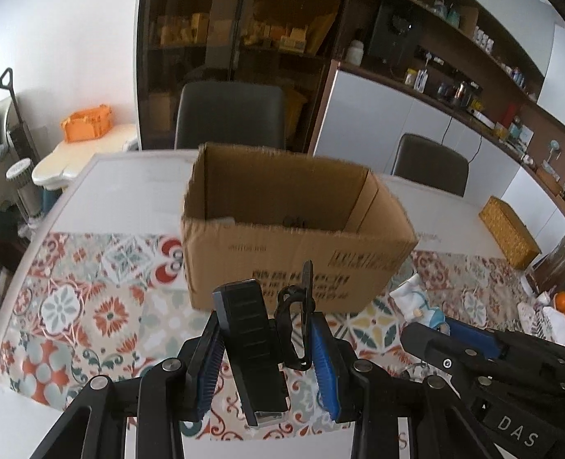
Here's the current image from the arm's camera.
**Question:** Which of pixel <136, 332> and pixel <315, 241> is at the greater distance from the camera?
**Answer:** pixel <136, 332>

**Question:** Give me the range from the camera to pixel <157, 204>.
**Answer:** roughly 420 mm

**Question:** Would you say pixel <373, 62> is behind pixel <355, 391>, depth-wise, from the camera's view? (Y/N)
**Answer:** Y

